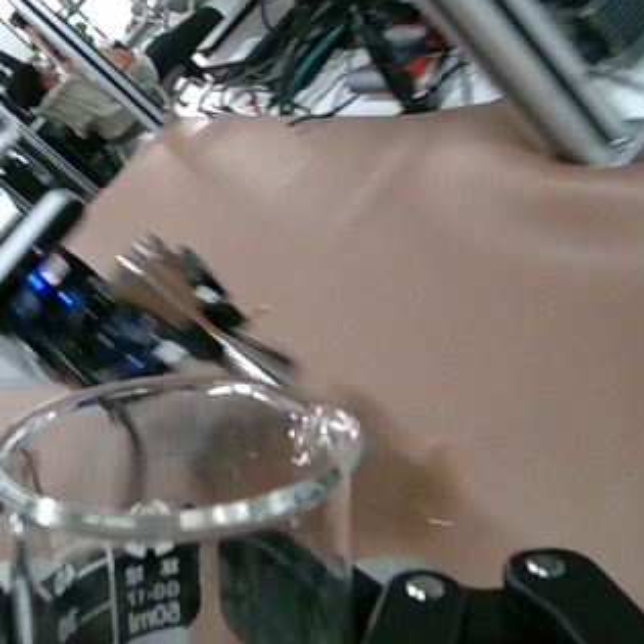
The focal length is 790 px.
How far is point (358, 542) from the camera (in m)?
0.437
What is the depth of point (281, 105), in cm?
108.3
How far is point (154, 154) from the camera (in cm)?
146.6
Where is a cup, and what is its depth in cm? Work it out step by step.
Location: (201, 548)
Edges: (15, 543), (348, 543)
Size in the image = 348 − 15 = 333 px
True size ≈ 4.6 cm
Depth = focal length × true size ÷ size in the image = 790 × 4.6 ÷ 333 = 10.9 cm
